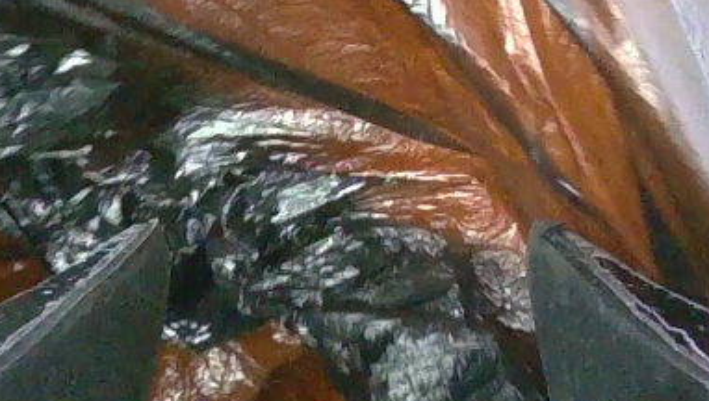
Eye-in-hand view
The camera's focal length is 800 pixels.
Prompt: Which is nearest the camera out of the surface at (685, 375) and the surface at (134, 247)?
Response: surface at (685, 375)

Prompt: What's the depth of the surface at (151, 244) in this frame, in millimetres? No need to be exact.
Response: 136

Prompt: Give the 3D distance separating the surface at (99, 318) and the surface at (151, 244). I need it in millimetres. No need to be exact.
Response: 28

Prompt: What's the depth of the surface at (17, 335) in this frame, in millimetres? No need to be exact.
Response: 92

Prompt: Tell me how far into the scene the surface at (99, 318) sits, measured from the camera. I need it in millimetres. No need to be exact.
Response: 109

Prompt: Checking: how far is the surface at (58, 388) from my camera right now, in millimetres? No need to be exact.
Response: 95

